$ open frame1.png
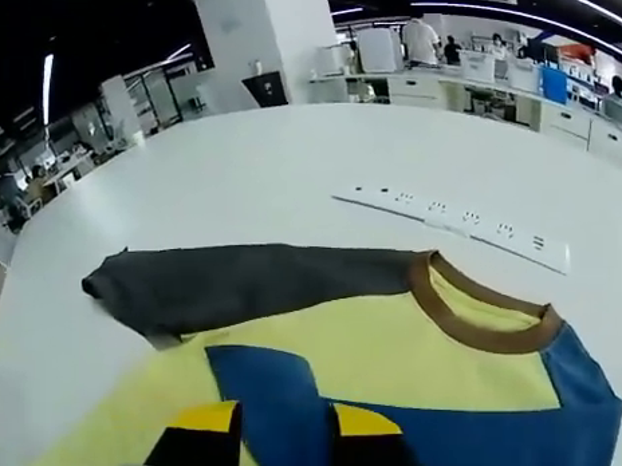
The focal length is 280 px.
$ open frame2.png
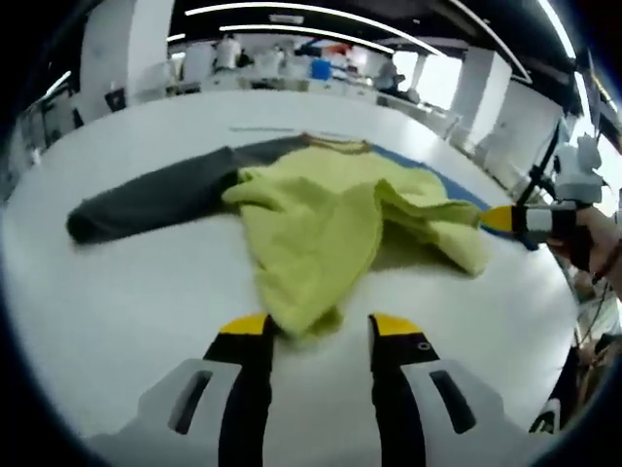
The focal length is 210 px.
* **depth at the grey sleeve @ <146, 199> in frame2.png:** 7 inches.
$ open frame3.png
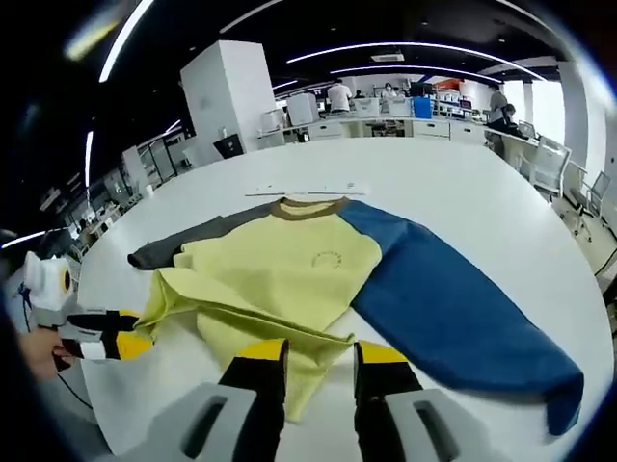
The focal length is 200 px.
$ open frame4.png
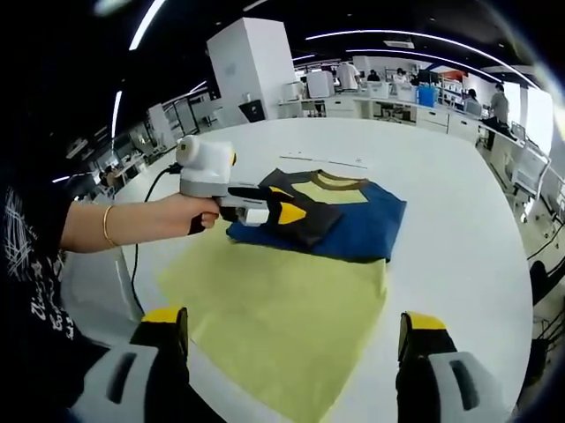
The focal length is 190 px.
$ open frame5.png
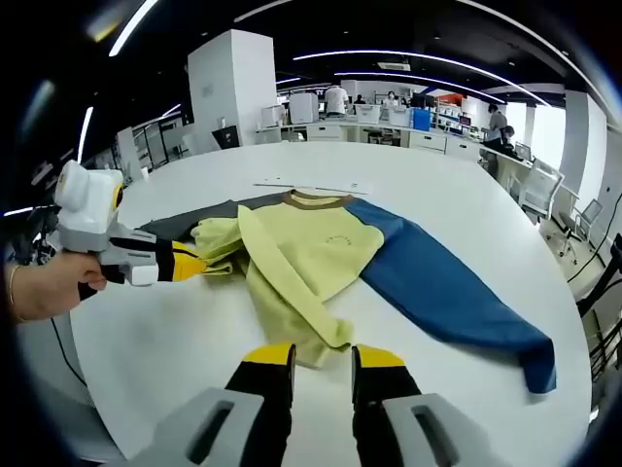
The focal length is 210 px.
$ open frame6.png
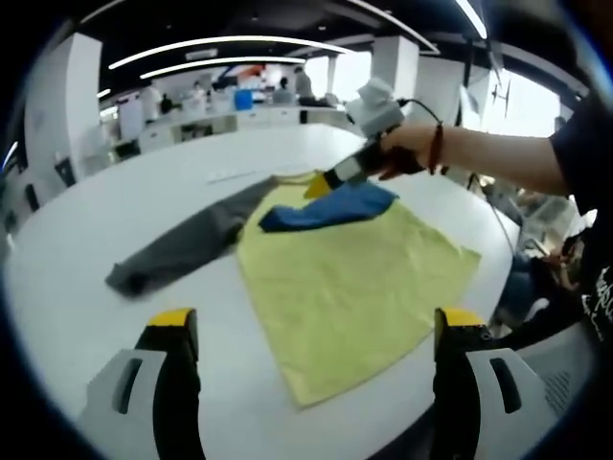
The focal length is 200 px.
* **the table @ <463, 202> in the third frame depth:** 11 inches.
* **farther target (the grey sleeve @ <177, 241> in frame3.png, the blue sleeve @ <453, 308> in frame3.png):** The grey sleeve.
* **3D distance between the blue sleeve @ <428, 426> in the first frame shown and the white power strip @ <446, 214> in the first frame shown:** 9 inches.
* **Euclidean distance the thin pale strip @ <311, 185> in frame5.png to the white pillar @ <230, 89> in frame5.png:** 109 inches.
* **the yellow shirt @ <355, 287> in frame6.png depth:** 9 inches.
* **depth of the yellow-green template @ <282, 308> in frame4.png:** 9 inches.
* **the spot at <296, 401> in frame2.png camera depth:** 3 inches.
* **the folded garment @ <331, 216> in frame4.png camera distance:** 13 inches.
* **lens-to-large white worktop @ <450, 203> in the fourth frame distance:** 11 inches.
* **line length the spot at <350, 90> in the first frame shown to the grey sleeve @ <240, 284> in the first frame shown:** 127 inches.
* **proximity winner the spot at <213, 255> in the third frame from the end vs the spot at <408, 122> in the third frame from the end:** The spot at <213, 255> in the third frame from the end.
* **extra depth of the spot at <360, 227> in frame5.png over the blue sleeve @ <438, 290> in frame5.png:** 4 inches.
